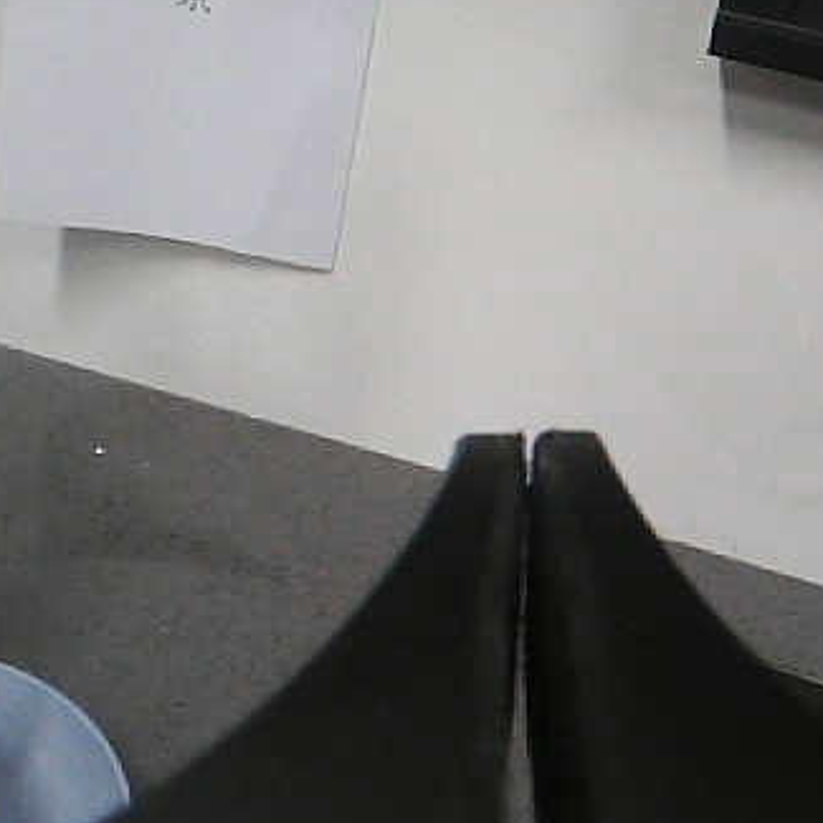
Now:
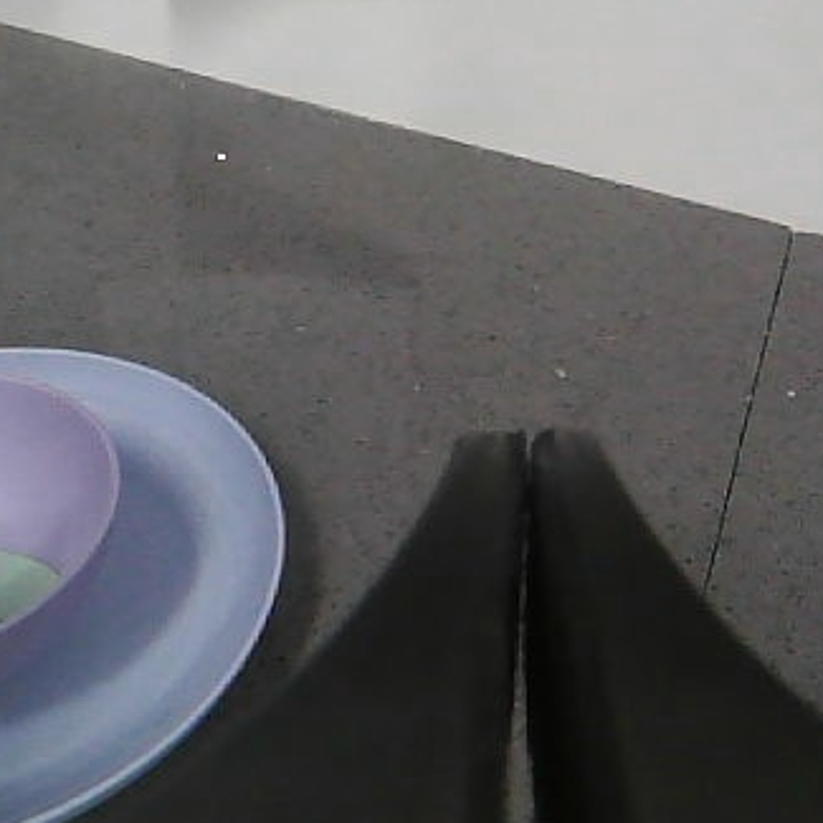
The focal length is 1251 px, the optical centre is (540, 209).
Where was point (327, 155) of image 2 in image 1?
[207, 451]
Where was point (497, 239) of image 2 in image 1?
[370, 539]
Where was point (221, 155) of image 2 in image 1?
[99, 450]
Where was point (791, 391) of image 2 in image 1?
hidden
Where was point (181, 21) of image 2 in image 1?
[70, 314]
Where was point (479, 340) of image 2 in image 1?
hidden
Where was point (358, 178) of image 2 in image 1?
[236, 475]
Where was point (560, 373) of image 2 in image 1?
hidden
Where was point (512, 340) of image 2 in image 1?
hidden
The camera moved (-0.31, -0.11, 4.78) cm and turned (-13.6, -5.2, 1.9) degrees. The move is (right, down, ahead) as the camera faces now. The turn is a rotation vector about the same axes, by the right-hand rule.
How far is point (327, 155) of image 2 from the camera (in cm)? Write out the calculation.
In image 1: (207, 451)
Lens distortion: small
With the camera's turn undone = (207, 451) rotated by (13.6, 5.2, -1.9) degrees = (334, 158)
Disparity in x = 334 - 327 = 7 px, too small to triangulate
Depth by eye ~ 74.1 cm
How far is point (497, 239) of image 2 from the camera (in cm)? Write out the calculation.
In image 1: (370, 539)
Lens distortion: small
With the camera's turn undone = (370, 539) rotated by (13.6, 5.2, -1.9) degrees = (494, 237)
Disparity in x = 494 - 497 = -3 px, too small to triangulate
Depth by eye ~ 68.6 cm
